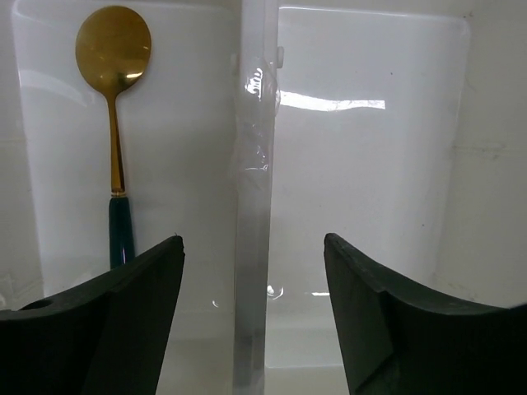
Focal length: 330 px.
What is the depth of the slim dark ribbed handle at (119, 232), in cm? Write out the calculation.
Actual size: about 1.3 cm
Endpoints: (110, 233), (132, 232)
Apparent size = sqrt((132 - 110)^2 + (233 - 232)^2) = 22 px
Depth = focal length * actual size / apparent size = 330 * 1.3 / 22 = 19.5 cm
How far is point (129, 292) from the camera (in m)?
0.091
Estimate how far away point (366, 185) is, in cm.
20.8
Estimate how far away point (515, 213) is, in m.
0.165
